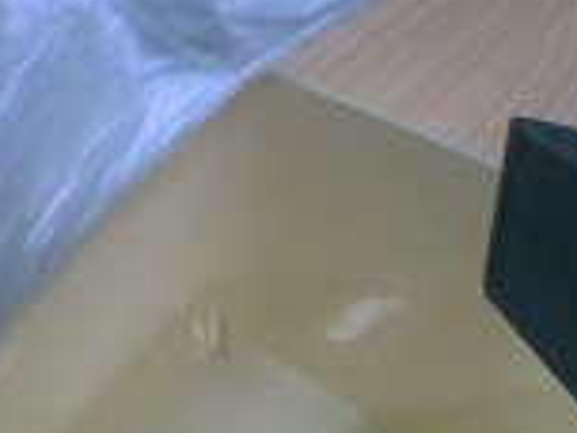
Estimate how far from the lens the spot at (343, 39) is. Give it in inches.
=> 17.7
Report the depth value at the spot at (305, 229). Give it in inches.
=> 10.3
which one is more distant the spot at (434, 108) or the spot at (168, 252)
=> spot at (434, 108)
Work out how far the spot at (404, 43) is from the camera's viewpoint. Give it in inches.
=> 17.6
